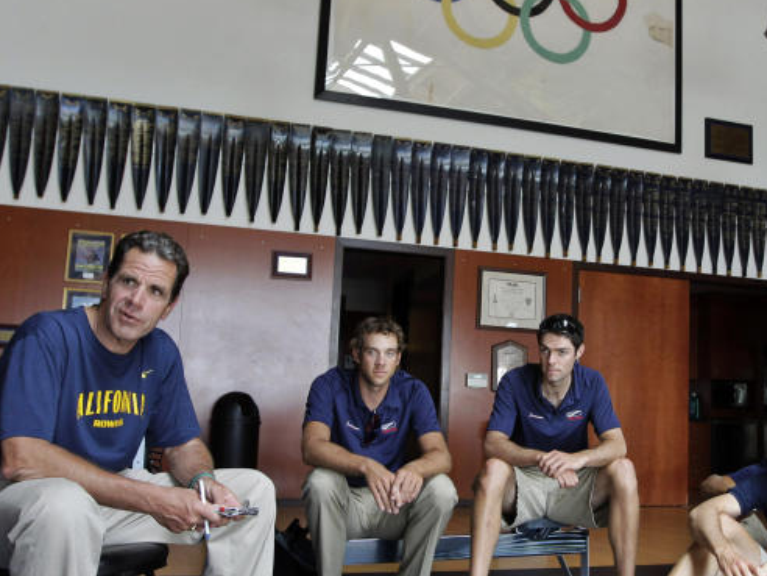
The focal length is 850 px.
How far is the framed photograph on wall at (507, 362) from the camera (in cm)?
650.4
